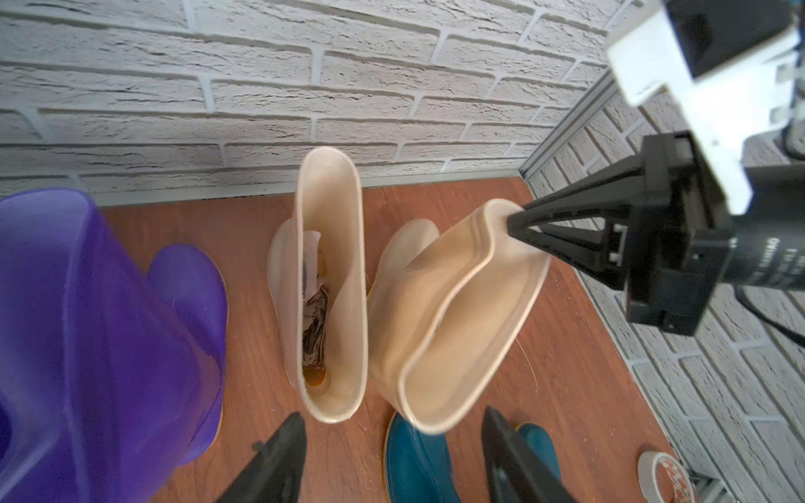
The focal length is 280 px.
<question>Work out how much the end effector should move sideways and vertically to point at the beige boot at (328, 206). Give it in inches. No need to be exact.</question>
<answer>left 2 inches / up 1 inch</answer>
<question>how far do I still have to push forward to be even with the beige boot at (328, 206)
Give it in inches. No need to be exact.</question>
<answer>about 6 inches</answer>
